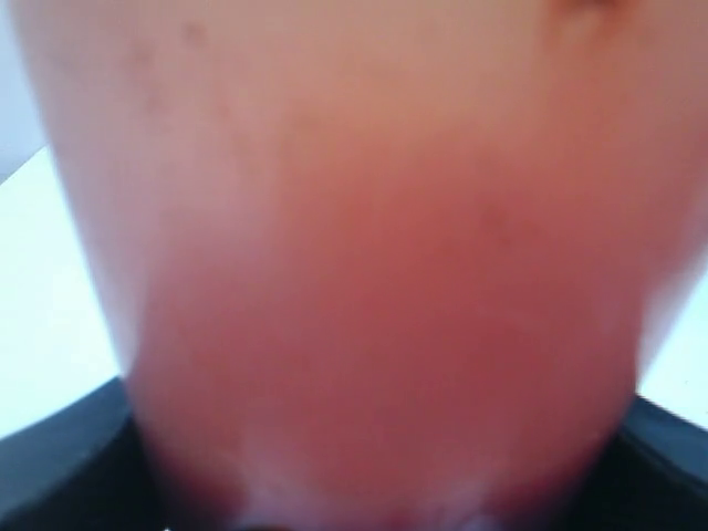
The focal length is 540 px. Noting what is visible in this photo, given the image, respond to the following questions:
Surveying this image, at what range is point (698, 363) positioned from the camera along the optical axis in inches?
11.25

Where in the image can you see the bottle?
(365, 277)

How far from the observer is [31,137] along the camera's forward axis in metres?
0.55

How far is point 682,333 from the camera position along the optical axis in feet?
0.98

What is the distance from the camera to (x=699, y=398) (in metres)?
0.27

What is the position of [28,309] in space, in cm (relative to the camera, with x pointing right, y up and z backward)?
(-23.2, -4.9, -39.4)

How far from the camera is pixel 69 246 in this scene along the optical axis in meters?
0.44

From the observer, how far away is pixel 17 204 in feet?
1.62

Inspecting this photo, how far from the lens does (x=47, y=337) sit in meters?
0.37

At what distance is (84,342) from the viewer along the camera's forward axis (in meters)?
0.36

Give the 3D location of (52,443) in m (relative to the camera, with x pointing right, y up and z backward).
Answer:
(-0.038, -0.025, -0.069)
